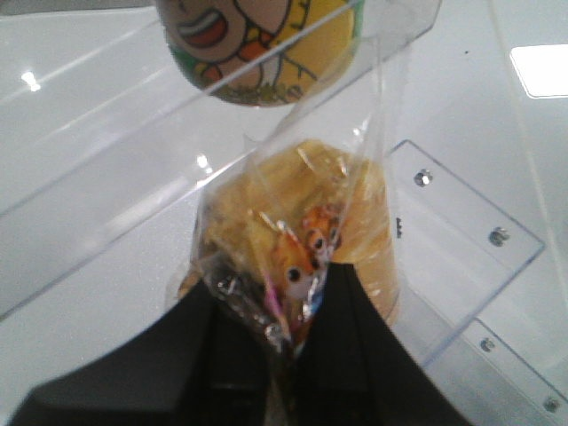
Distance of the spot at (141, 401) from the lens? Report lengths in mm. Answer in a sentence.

From the viewpoint of this photo, the spot at (141, 401) is 63 millimetres away.

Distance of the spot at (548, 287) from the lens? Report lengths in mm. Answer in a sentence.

From the viewpoint of this photo, the spot at (548, 287) is 311 millimetres away.

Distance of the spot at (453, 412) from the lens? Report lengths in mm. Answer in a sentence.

From the viewpoint of this photo, the spot at (453, 412) is 68 millimetres away.

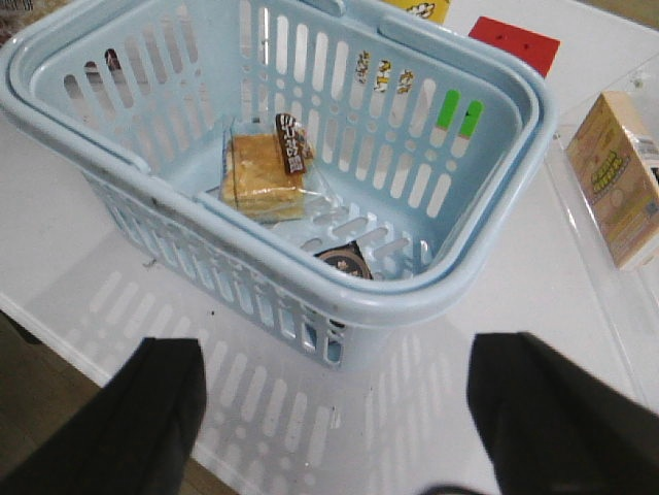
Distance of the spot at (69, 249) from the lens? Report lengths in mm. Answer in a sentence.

From the viewpoint of this photo, the spot at (69, 249) is 450 millimetres away.

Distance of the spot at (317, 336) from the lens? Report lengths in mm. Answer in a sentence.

From the viewpoint of this photo, the spot at (317, 336) is 345 millimetres away.

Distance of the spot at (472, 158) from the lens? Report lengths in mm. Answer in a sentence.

From the viewpoint of this photo, the spot at (472, 158) is 390 millimetres away.

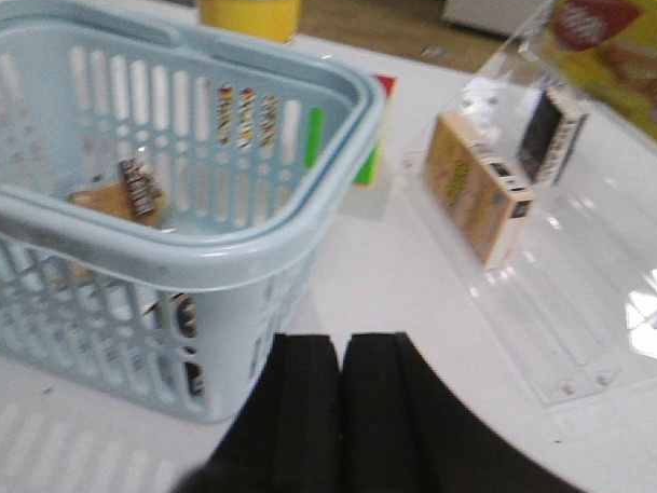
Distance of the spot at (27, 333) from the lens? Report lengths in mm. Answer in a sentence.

From the viewpoint of this photo, the spot at (27, 333) is 353 millimetres away.

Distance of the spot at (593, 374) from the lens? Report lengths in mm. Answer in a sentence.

From the viewpoint of this photo, the spot at (593, 374) is 400 millimetres away.

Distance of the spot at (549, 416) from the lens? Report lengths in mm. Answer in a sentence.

From the viewpoint of this photo, the spot at (549, 416) is 394 millimetres away.

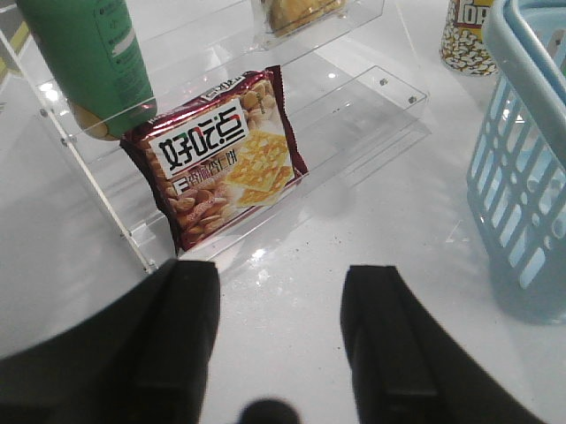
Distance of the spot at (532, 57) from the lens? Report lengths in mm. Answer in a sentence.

From the viewpoint of this photo, the spot at (532, 57) is 269 millimetres away.

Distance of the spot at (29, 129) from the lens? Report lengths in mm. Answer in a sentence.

From the viewpoint of this photo, the spot at (29, 129) is 516 millimetres away.

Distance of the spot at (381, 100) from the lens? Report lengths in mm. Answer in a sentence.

From the viewpoint of this photo, the spot at (381, 100) is 532 millimetres away.

